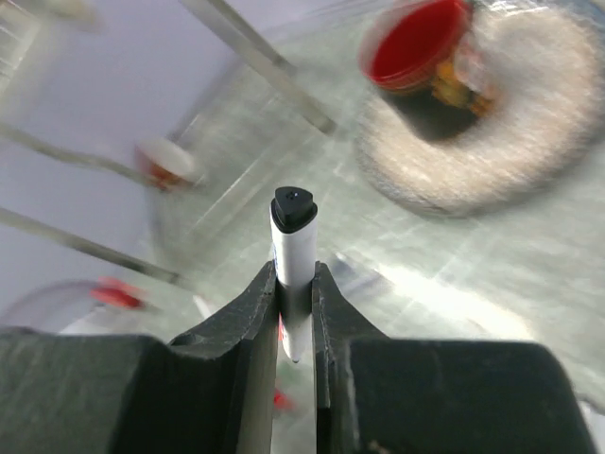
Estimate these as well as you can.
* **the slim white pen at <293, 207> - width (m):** 0.012
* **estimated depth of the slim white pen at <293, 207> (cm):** 10.7
